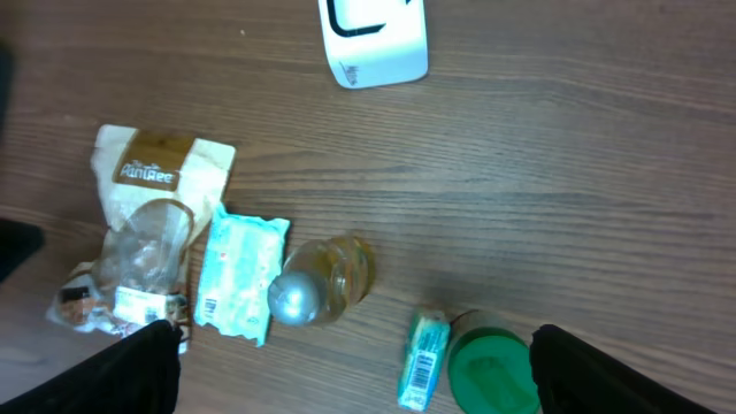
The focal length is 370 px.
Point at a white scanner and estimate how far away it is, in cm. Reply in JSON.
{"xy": [374, 29], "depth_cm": 31.5}
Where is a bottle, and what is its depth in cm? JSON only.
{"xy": [320, 286], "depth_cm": 22.0}
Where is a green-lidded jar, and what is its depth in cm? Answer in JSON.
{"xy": [489, 368], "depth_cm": 26.5}
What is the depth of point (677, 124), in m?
0.33
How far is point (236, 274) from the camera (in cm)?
36.6
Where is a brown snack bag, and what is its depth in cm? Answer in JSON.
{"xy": [162, 171], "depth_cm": 37.8}
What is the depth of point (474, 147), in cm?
35.7
